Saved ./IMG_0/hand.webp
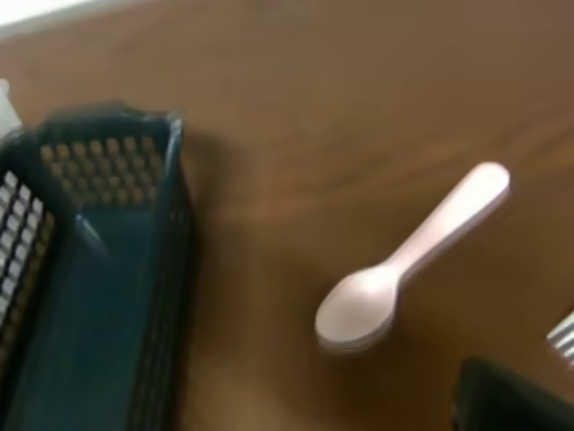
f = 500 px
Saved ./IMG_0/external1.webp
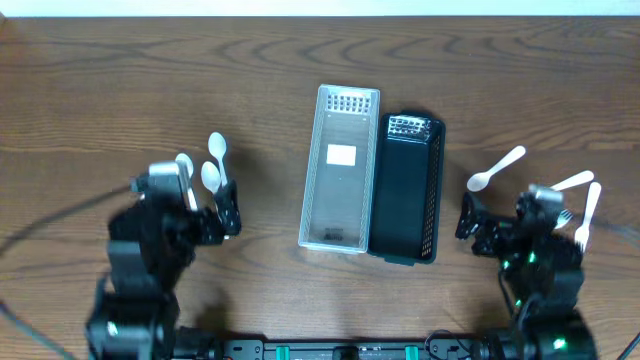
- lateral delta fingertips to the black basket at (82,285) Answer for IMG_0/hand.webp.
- 9.2 cm to the left
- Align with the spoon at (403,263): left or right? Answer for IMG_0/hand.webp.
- Right
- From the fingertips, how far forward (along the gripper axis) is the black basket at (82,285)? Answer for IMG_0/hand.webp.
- 21.2 cm
